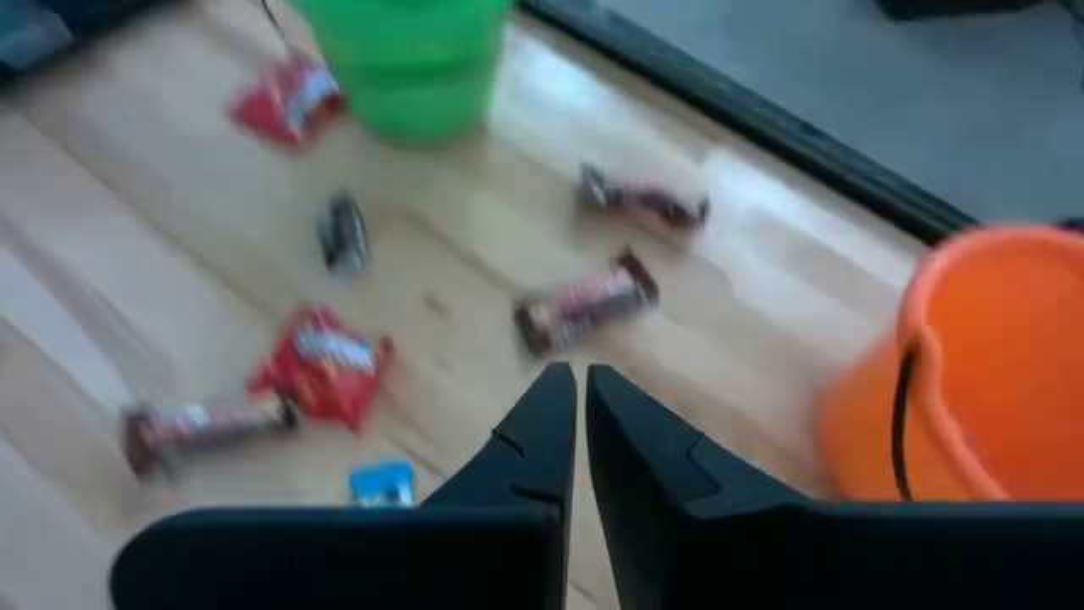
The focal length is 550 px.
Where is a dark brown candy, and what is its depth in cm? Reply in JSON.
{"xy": [559, 319], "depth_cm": 35.2}
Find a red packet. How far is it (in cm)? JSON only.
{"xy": [326, 363], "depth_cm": 33.0}
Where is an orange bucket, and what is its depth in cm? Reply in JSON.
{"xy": [966, 348], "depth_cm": 32.7}
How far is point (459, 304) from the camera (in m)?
0.372
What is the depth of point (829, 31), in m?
1.912
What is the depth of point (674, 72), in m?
0.473
